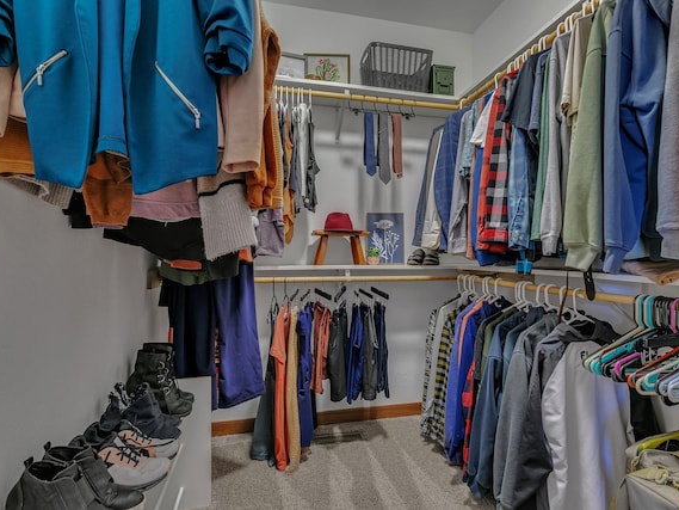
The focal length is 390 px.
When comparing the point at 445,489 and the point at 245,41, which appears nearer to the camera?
the point at 245,41

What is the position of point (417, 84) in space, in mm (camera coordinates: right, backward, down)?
(542, -2670, -1189)

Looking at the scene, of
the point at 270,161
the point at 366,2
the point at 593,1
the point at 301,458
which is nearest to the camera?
the point at 270,161

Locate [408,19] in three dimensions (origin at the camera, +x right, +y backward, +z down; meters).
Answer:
(0.51, -2.83, -1.74)

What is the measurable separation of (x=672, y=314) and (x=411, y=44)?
2.53 meters

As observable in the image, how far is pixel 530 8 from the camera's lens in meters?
2.33

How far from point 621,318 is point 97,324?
206 cm

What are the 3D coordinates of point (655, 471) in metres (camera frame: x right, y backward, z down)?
(0.90, -1.08, 0.62)

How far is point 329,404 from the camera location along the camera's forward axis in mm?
2710

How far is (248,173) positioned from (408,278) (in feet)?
6.88

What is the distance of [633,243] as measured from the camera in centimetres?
108

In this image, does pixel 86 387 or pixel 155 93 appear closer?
pixel 155 93

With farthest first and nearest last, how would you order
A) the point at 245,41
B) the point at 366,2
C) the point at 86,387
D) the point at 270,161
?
the point at 366,2
the point at 86,387
the point at 270,161
the point at 245,41

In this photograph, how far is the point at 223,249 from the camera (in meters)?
0.85

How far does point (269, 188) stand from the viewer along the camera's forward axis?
87 centimetres

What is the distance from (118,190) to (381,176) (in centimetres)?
177

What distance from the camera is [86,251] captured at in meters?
1.21

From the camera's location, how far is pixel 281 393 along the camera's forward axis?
7.04 feet

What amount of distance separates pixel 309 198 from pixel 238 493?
1.59 metres

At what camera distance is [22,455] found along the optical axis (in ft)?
2.90

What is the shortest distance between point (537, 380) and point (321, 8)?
106 inches

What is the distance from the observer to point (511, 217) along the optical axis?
1573mm
